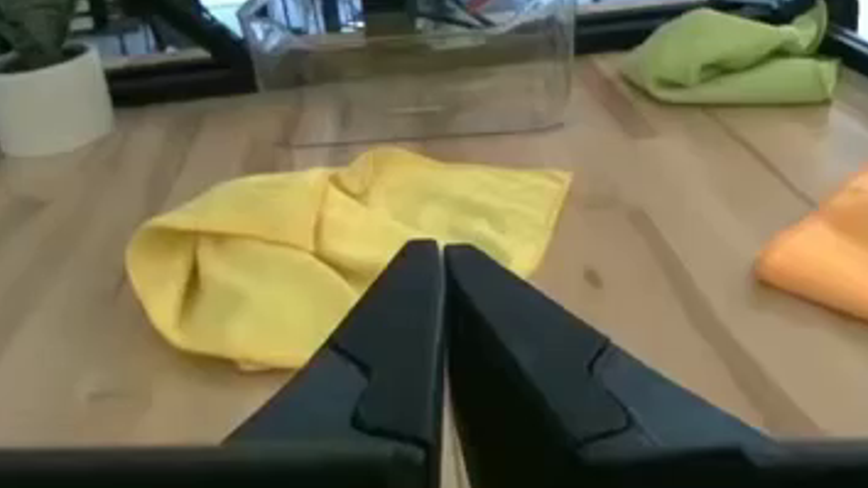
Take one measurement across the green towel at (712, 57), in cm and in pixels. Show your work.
Physical size ≈ 14.9 cm
Edges: (625, 63), (811, 52)
Size in the image = sqrt((811 - 625)^2 + (63 - 52)^2) = 186 px
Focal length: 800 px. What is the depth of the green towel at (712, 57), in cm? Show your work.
Depth = focal length * physical size / size in the image = 800 * 14.9 / 186 = 64.1 cm
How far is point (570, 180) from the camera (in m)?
0.512
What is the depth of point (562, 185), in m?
0.504
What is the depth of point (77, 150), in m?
0.661
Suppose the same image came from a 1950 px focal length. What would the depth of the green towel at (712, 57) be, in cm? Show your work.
Depth = focal length * physical size / size in the image = 1950 * 14.9 / 186 = 156.2 cm
